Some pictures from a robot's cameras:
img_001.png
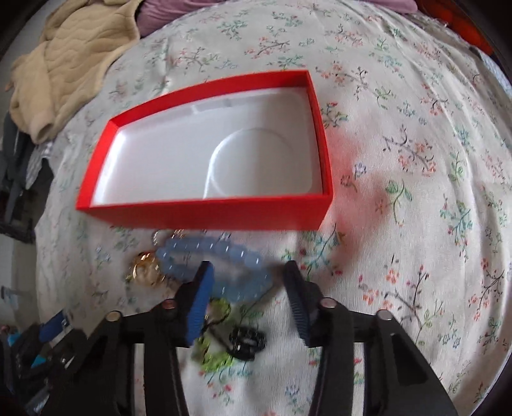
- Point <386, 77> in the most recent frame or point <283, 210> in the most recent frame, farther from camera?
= point <386, 77> in the most recent frame
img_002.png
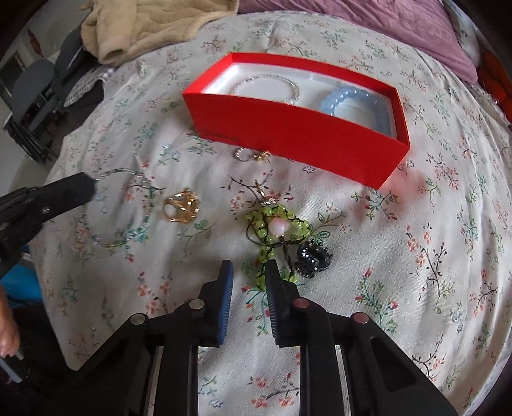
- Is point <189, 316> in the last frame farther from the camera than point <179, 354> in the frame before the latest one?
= No.
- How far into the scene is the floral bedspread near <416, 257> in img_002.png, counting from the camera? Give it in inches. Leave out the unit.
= 4.4
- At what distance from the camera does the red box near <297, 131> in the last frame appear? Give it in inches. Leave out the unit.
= 5.2
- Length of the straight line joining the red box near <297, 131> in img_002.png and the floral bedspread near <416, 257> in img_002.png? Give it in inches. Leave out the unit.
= 5.3
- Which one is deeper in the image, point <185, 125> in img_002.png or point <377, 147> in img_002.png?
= point <185, 125> in img_002.png
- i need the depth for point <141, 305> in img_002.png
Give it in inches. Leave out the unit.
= 4.9
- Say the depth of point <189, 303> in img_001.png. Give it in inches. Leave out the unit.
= 3.1
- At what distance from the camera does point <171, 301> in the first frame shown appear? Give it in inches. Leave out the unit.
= 3.1
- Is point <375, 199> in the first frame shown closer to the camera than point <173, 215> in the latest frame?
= Yes.
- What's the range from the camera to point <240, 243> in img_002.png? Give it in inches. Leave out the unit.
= 5.4
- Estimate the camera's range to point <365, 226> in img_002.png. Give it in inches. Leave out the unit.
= 5.1
